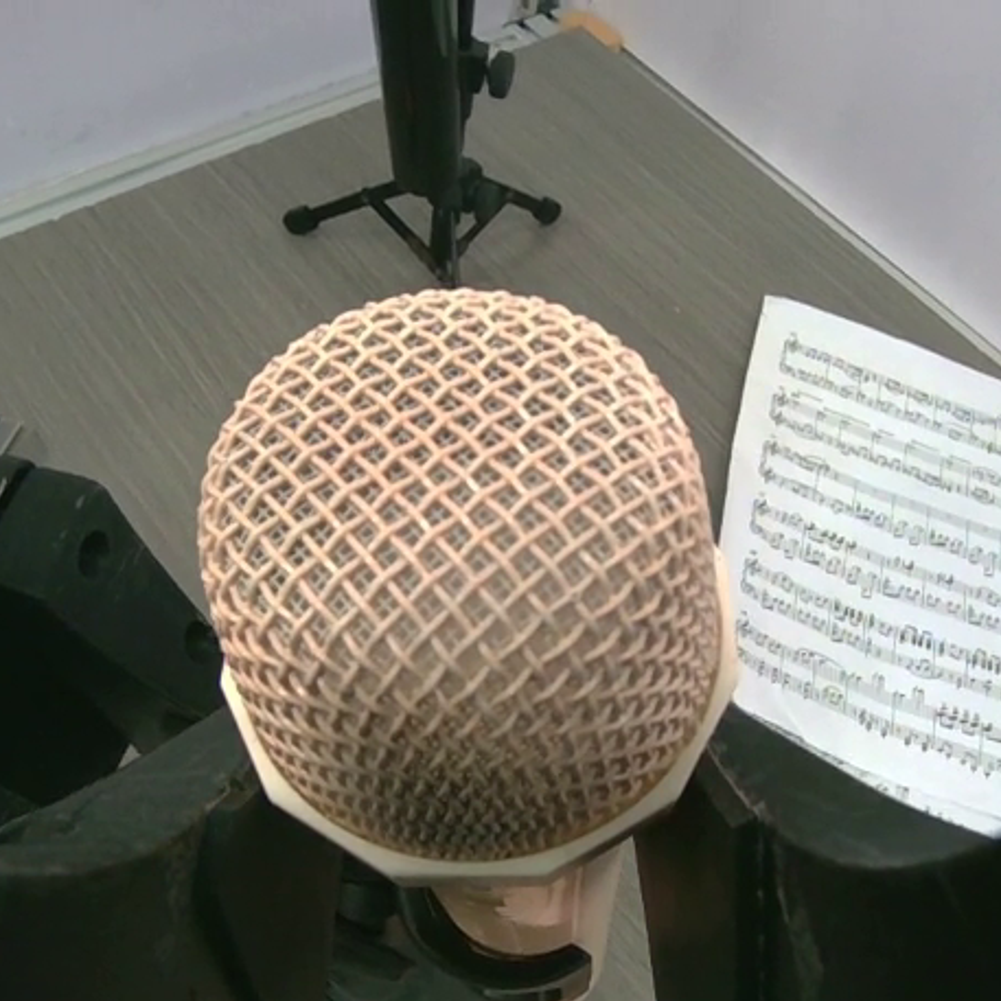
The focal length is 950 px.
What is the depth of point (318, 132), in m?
0.655
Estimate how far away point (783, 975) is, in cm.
6.5
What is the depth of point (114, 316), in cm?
55.0
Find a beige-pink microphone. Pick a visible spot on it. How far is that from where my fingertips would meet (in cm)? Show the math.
Where the fingertips would meet: at (488, 652), depth ≈ 14.9 cm
Beige-pink microphone: at (463, 570), depth ≈ 7.5 cm
Forward = object depth − fingertip depth = 7.5 − 14.9 = -7.4 cm
Right of the fingertips ≈ -0.1 cm
Down from the fingertips ≈ -1.5 cm
Total distance = √(forward² + right² + down²) = √((-7.4)² + (-0.1)² + (-1.5)²) = 7.6 cm
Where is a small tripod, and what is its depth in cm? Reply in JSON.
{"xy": [482, 71], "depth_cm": 46.0}
